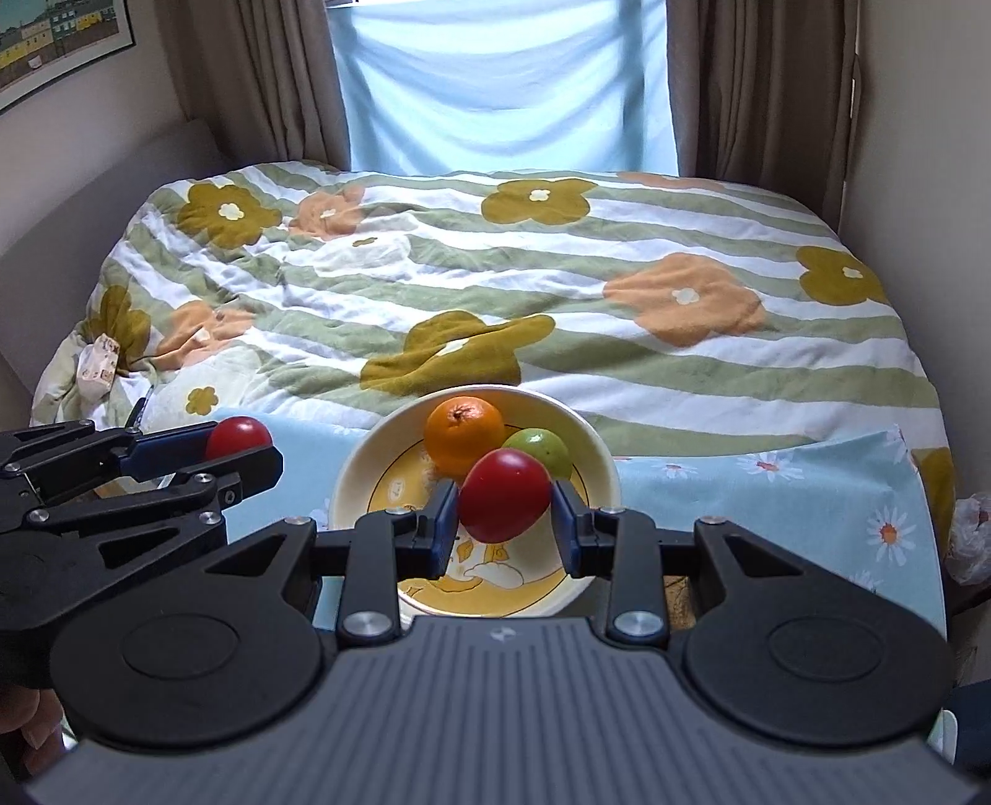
Would the round red tomato at pixel (x=503, y=496) turn out too wide for fingers spreading to 2 inches?
no

To be at the round red tomato at pixel (x=503, y=496), must the cream ceramic bowl at pixel (x=518, y=577) go farther from the camera or closer to it?
closer

